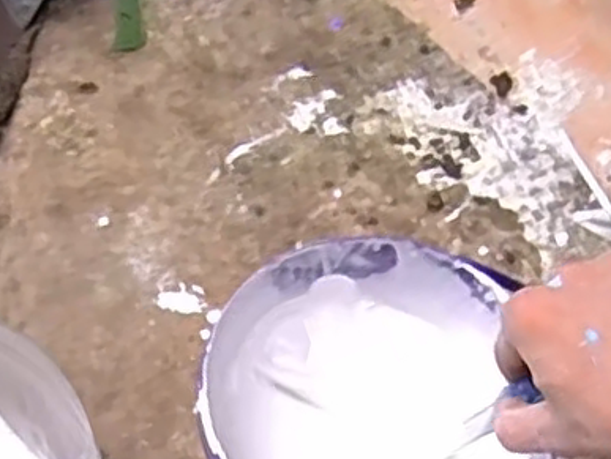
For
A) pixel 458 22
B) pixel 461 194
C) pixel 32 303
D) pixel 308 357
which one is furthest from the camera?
pixel 458 22

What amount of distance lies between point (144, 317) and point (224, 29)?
31.7cm

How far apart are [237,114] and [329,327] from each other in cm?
30.7

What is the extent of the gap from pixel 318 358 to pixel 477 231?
0.23m

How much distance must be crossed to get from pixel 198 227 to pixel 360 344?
0.754ft

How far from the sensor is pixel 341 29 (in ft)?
3.03

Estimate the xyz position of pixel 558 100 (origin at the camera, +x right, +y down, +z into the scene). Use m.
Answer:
(0.227, -0.116, 0.878)

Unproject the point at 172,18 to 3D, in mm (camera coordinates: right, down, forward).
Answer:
(-123, -196, 905)

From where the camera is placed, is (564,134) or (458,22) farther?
(458,22)

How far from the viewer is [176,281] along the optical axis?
731 millimetres

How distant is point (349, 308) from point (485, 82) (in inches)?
14.75

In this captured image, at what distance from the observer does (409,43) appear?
916 millimetres

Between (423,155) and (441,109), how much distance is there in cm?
5.9

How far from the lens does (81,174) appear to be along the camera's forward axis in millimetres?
783

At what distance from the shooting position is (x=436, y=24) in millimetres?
932

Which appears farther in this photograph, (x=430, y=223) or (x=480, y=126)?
(x=480, y=126)

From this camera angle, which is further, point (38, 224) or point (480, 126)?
point (480, 126)

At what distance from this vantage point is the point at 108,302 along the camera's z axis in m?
0.72

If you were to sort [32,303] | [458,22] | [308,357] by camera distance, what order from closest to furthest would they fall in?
[308,357] → [32,303] → [458,22]

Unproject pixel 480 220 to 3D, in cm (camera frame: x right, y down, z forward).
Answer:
(14.0, -0.7, 76.9)

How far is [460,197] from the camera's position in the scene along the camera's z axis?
2.609 ft

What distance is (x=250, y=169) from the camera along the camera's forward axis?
2.634 ft

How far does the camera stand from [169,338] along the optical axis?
70.6cm
